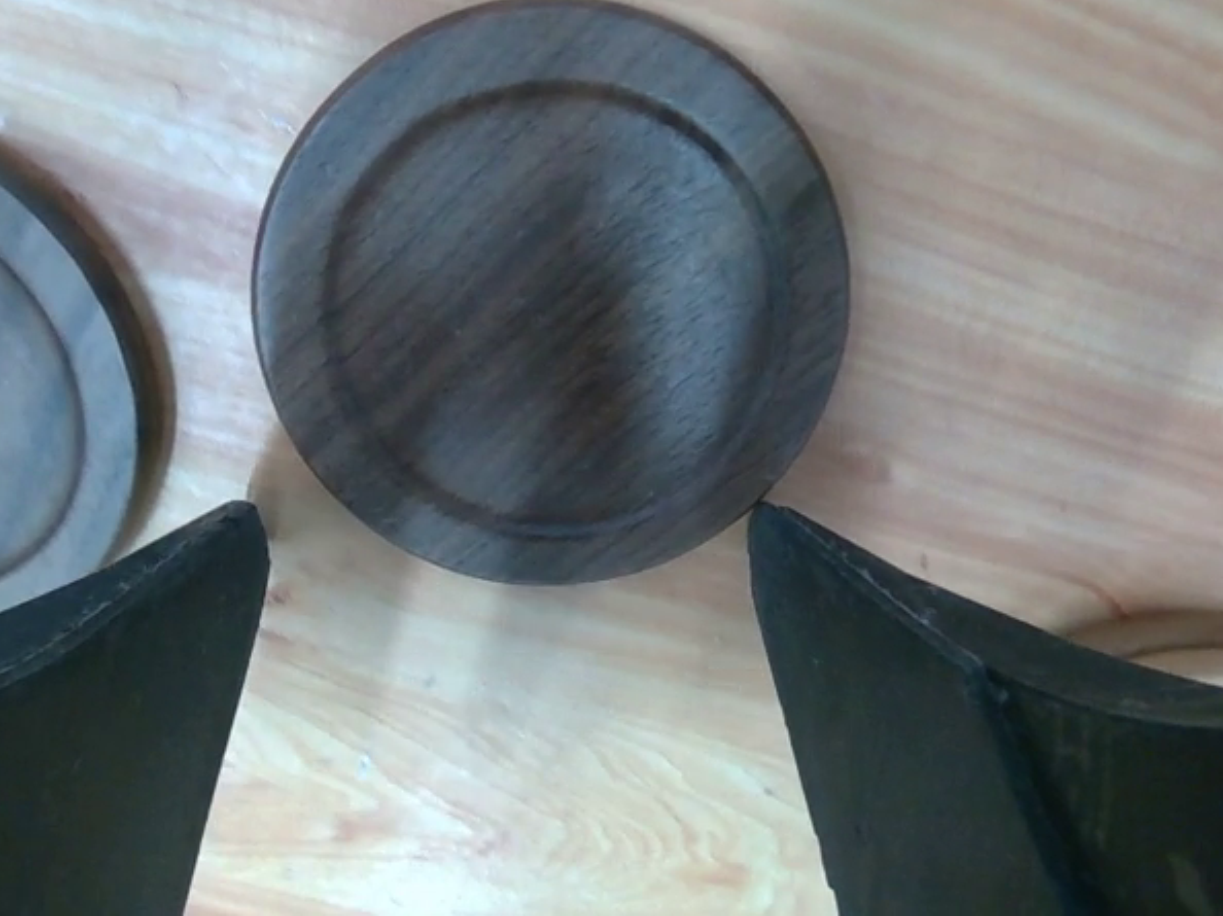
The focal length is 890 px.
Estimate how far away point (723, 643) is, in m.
0.16
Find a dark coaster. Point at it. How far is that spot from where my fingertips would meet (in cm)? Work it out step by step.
Where the fingertips would meet: pixel (482, 524), depth: about 14.9 cm
Dark coaster: pixel (554, 256), depth: about 13.2 cm
Ahead = object depth - fingertip depth = 13.2 - 14.9 = -1.7 cm
Right of the fingertips: about 1.1 cm
Down from the fingertips: about -4.2 cm
Distance = sqrt(ahead^2 + right^2 + down^2) = sqrt((-1.7)^2 + 1.1^2 + (-4.2)^2) = 4.7 cm
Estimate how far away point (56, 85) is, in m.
0.13
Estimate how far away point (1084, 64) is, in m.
0.13
